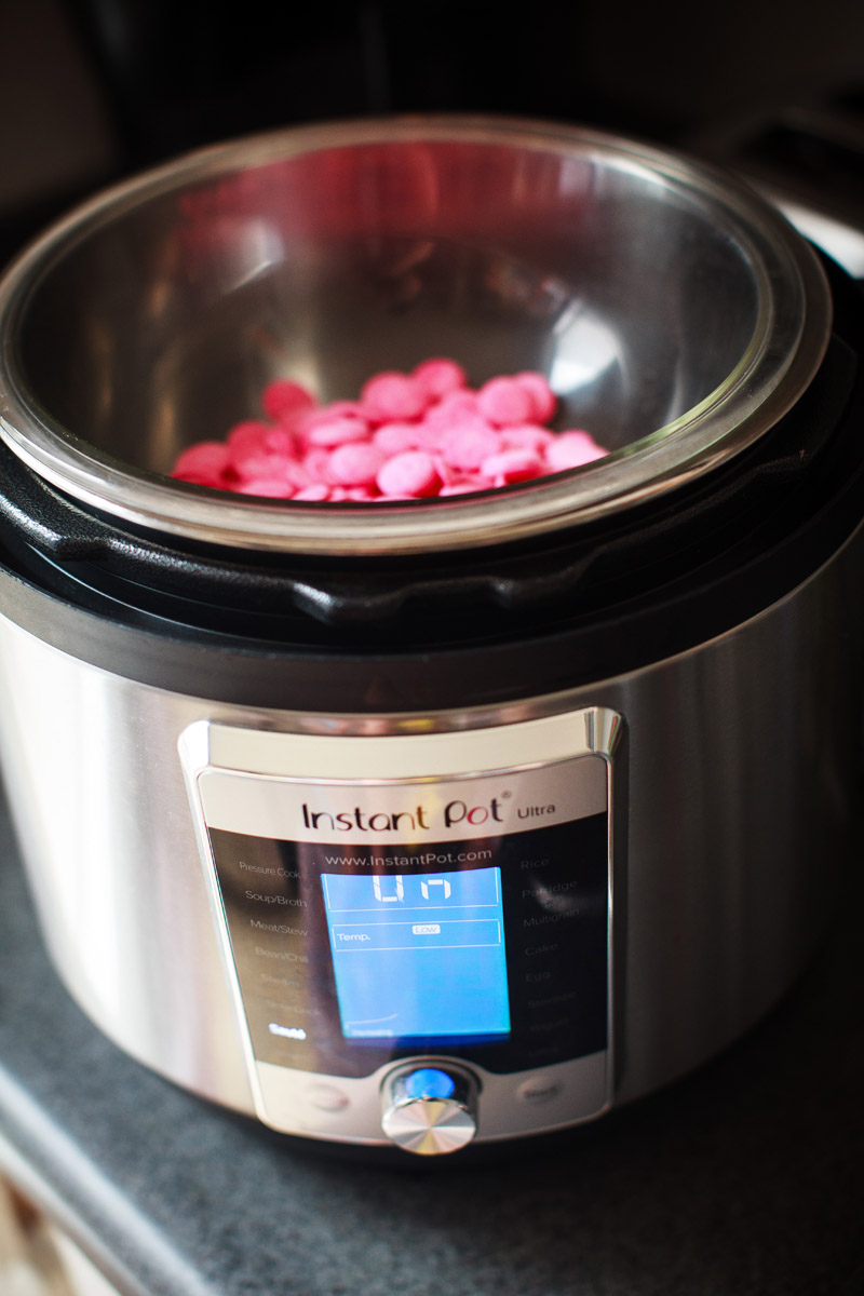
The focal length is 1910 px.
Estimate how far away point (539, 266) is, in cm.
66.5
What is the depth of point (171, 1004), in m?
0.544
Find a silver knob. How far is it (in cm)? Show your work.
Position in the image: (429, 1109)
Opposite edges: (383, 1097), (475, 1122)
Size in the image = sqrt((475 - 383)^2 + (1122 - 1097)^2) = 95 px
True size ≈ 2.6 cm
Distance from the camera = focal length * true size / size in the image = 1910 * 2.6 / 95 = 52.3 cm
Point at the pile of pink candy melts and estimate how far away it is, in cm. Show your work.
Position in the image: (393, 441)
Opposite edges: (175, 464), (586, 433)
Size in the image = sqrt((586 - 175)^2 + (464 - 433)^2) = 412 px
True size ≈ 13.7 cm
Distance from the camera = focal length * true size / size in the image = 1910 * 13.7 / 412 = 63.5 cm
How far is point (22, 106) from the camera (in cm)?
77.5
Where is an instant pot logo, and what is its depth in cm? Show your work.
Position in the image: (404, 817)
Opposite edges: (304, 822), (500, 814)
Size in the image = sqrt((500 - 304)^2 + (822 - 814)^2) = 196 px
True size ≈ 4.9 cm
Distance from the camera = focal length * true size / size in the image = 1910 * 4.9 / 196 = 47.8 cm
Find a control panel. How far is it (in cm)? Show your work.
Position in the image: (414, 921)
Opposite edges: (300, 734), (538, 1128)
Size in the image = sqrt((538 - 300)^2 + (1128 - 734)^2) = 460 px
True size ≈ 12.0 cm
Distance from the camera = focal length * true size / size in the image = 1910 * 12.0 / 460 = 49.8 cm
